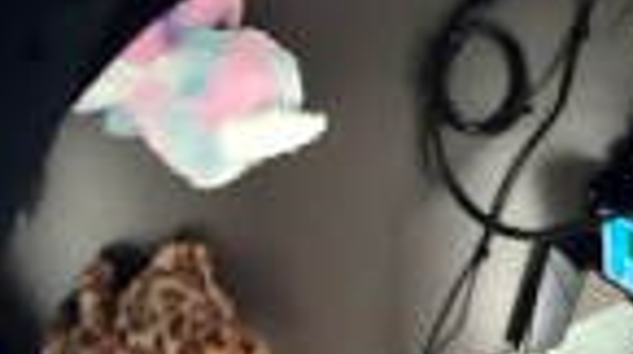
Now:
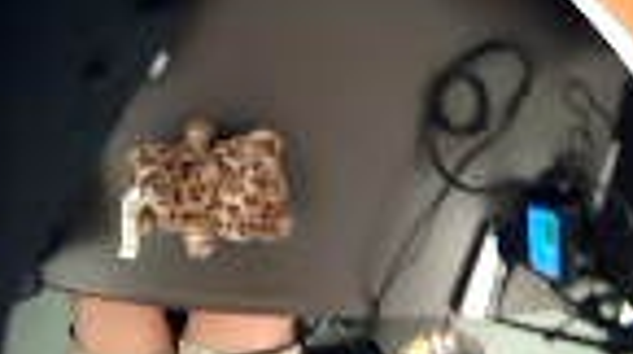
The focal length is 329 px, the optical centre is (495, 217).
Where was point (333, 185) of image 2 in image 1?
[311, 277]
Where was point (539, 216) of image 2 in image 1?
[618, 226]
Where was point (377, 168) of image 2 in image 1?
[368, 230]
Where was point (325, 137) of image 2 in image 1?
[269, 218]
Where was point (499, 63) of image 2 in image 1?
out of view
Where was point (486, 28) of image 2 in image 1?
out of view
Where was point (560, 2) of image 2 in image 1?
out of view
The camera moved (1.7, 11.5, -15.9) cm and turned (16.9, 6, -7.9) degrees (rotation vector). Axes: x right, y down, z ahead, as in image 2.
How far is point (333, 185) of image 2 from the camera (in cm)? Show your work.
Match in image 1: (311, 277)
Lens distortion: too large to triangulate
Estimated depth: about 33.7 cm
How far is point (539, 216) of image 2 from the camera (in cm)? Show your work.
Match in image 1: (618, 226)
Lens distortion: small
Without the rotation = (618, 226) rotated by (-16.9, -6, 7.9) degrees = (577, 340)
Shift in y = 340 - 216 = 124 px
Pixels from centre = 340 - 217 = 123 px
Depth = (focal length * move down - pixels from centre * move ahead) / shift = (329 * 11.5 - 123 * (-15.9)) / 124 = (3783.5 - (-1955.7)) / 124 = 5739.2 / 124 = 46.3 cm
